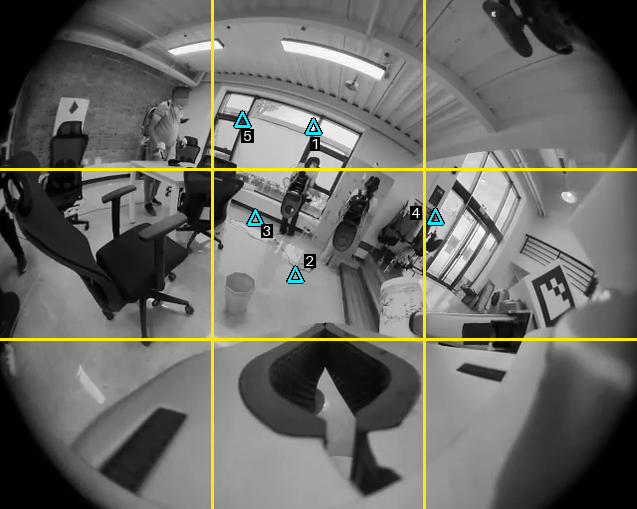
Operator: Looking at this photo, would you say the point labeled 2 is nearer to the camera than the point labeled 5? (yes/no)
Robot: Yes
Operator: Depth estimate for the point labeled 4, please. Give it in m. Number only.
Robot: 2.80
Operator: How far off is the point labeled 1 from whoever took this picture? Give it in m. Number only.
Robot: 2.75
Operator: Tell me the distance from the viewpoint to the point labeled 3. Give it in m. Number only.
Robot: 2.99
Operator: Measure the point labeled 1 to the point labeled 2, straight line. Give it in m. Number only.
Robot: 3.19
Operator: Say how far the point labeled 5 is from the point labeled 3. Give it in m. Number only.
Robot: 2.44
